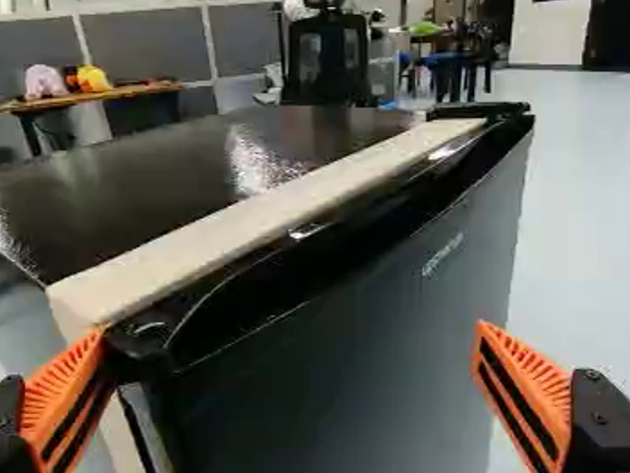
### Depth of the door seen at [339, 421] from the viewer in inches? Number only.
9.7

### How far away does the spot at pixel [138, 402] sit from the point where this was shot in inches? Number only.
6.1

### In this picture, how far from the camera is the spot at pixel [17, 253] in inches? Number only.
8.6

